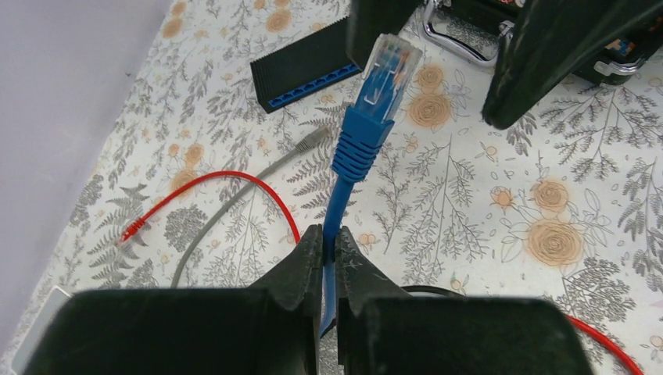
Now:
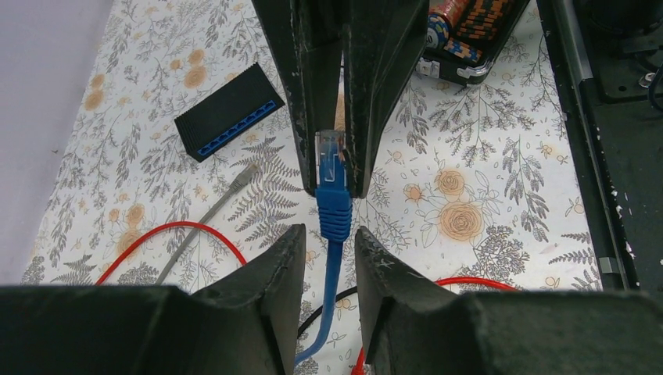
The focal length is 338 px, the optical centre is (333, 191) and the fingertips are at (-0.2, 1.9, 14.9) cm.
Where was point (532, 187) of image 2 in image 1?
[657, 223]
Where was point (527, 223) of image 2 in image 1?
[641, 266]
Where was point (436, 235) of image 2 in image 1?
[520, 252]
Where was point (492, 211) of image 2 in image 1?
[597, 240]
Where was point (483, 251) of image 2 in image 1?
[574, 284]
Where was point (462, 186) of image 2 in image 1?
[564, 203]
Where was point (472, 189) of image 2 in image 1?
[577, 209]
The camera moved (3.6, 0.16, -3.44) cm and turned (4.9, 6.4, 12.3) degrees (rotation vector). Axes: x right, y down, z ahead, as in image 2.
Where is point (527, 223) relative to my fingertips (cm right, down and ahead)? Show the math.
Match in image 1: (641, 266)
Lens distortion: small
With the camera's turn undone = (641, 266) rotated by (-4.9, -6.4, -12.3) degrees = (593, 229)
Shift in x = 593 - 527 = 66 px
Pixels from centre = 593 - 333 = 260 px
Depth = (focal length · move right - pixels from centre · move ahead) / shift = (338 · 3.6 - 260 · (-3.44)) / 66 = (1216.8 - (-894.4)) / 66 = 2111.2 / 66 = 32.0 cm
Right of the camera ≈ 18.6 cm
Down from the camera ≈ 3.1 cm
From the fingertips = (right, down, depth) - fingertips = (18.6, 3.1, 32.0) - (-0.2, 1.9, 14.9) = (18.8, 1.2, 17.1) cm
Would closing now pinch that exact spot? no
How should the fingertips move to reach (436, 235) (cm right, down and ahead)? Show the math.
Match in image 1: (520, 252)
Lens distortion: small
With the camera's turn undone = (520, 252) rotated by (-4.9, -6.4, -12.3) degrees = (487, 242)
Shift in x = 487 - 436 = 51 px
Pixels from centre = 487 - 333 = 154 px
Depth = (focal length · move right - pixels from centre · move ahead) / shift = (338 · 3.6 - 154 · (-3.44)) / 51 = (1216.8 - (-529.76)) / 51 = 1746.56 / 51 = 34.2 cm
Right of the camera ≈ 10.6 cm
Down from the camera ≈ 4.5 cm
From the fingertips = (right, down, depth) - fingertips = (10.6, 4.5, 34.2) - (-0.2, 1.9, 14.9) = (10.8, 2.6, 19.3) cm
Would closing now pinch that exact spot? no
